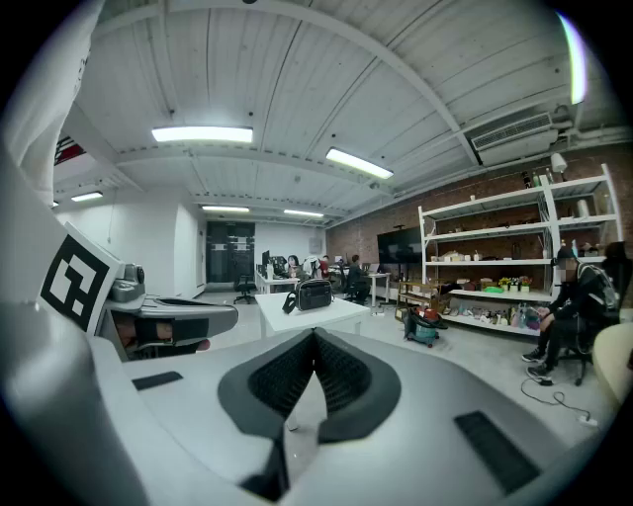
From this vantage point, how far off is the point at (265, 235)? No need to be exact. 5.2 m
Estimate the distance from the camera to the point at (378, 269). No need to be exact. 3.5 m
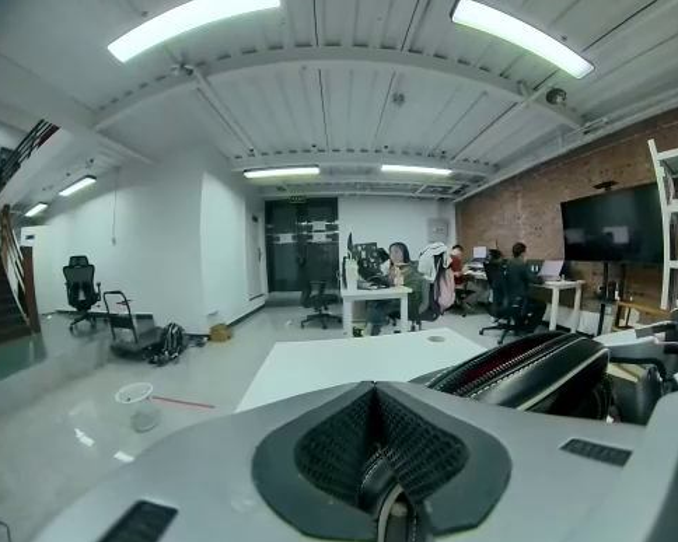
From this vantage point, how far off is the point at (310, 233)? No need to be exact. 4.7 m
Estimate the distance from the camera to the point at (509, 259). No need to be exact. 2.1 m
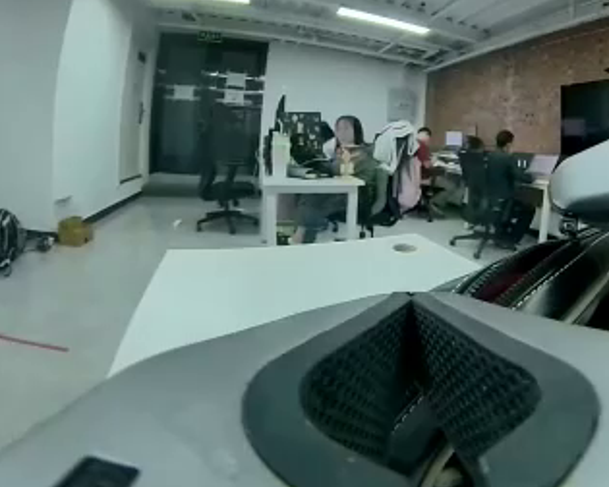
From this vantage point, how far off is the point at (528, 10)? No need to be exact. 1.9 m
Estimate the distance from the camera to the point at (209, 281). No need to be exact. 0.5 m
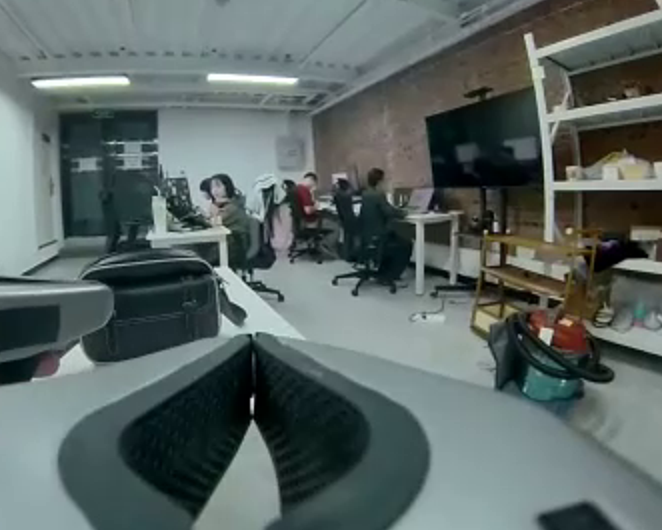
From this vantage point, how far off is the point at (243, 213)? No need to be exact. 2.4 m
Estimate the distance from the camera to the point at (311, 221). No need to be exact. 4.0 m
